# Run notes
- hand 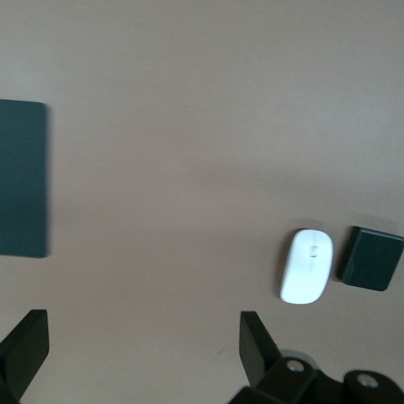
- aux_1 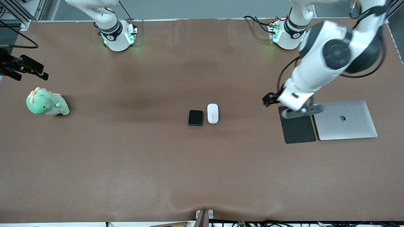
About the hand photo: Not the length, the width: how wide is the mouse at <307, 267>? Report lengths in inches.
2.5 inches
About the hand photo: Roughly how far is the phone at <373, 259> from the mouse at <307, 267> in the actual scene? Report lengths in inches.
3.9 inches
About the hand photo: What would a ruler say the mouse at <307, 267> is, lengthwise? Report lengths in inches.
4.3 inches
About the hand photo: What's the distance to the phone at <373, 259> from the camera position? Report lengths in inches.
18.0 inches
